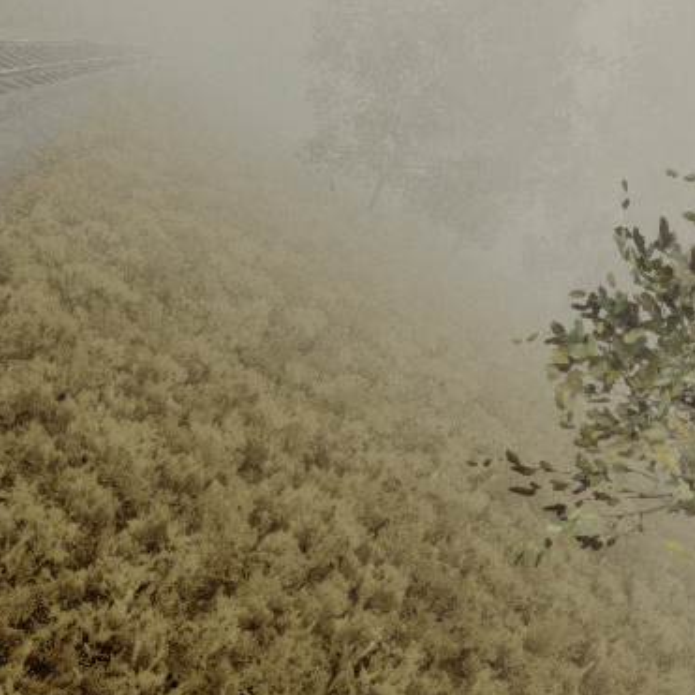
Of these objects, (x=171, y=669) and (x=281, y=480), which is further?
(x=281, y=480)

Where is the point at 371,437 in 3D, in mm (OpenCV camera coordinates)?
(364, 1329, 8737)

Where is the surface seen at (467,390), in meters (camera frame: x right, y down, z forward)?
(2.64, 0.96, 13.07)

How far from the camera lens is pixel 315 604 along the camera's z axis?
5542 millimetres

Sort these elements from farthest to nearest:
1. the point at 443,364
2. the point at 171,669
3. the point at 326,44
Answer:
1. the point at 326,44
2. the point at 443,364
3. the point at 171,669

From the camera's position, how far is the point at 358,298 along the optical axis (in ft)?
49.9

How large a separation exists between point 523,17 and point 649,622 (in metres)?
28.2

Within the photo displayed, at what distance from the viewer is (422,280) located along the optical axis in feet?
77.6

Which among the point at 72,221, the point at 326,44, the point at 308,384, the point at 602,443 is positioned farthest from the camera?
the point at 326,44

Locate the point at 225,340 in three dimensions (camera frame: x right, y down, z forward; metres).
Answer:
(-1.85, -0.10, 9.22)

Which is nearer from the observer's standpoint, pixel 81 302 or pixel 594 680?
pixel 594 680

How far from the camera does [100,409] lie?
6429 millimetres

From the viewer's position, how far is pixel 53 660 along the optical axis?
410cm

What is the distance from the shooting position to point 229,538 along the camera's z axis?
17.8 feet

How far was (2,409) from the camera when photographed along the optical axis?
5720mm

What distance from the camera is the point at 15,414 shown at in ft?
20.3

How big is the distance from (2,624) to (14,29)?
31.0m

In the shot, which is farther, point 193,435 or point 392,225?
point 392,225

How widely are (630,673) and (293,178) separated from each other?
26.9m

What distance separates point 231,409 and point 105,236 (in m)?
4.44

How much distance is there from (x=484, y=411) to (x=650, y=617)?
5.44 metres

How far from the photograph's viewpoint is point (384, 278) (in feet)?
66.5
